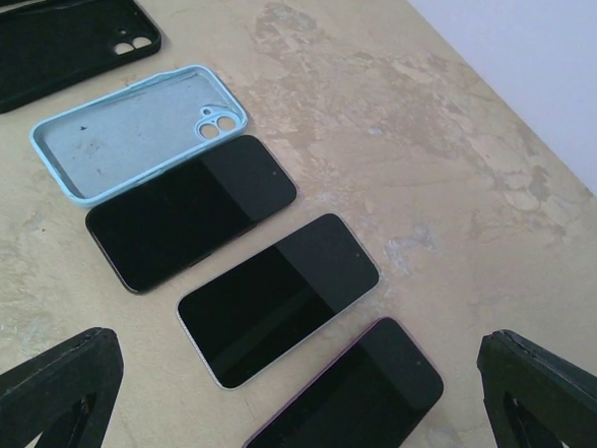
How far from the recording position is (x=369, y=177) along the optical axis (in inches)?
14.29

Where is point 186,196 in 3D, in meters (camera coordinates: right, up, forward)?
(-0.083, 0.020, 0.294)

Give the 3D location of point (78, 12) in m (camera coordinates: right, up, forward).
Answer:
(-0.187, 0.180, 0.330)

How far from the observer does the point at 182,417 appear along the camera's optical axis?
9.77 inches

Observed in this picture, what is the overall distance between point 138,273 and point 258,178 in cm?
11.5

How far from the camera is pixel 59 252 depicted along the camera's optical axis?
26.2 cm

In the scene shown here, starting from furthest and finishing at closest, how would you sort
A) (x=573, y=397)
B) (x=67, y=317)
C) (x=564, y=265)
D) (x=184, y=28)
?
1. (x=564, y=265)
2. (x=184, y=28)
3. (x=67, y=317)
4. (x=573, y=397)

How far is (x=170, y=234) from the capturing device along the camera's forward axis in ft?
0.92

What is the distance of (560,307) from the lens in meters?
0.37

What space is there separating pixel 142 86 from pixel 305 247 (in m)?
0.19

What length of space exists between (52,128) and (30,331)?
144 mm

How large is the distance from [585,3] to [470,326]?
0.32m

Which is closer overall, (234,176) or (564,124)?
(234,176)

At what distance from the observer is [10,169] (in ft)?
0.89

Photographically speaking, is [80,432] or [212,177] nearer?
[80,432]

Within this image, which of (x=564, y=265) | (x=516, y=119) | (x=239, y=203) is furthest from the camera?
(x=516, y=119)

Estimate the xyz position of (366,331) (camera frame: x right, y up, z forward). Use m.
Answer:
(0.050, -0.080, 0.297)

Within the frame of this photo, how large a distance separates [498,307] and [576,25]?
0.28 meters

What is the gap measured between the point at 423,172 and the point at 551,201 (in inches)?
6.23

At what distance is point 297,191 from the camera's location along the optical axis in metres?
0.34

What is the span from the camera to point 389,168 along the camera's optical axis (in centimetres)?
37.4

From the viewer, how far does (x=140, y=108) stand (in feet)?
1.03

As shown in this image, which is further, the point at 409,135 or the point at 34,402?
the point at 409,135
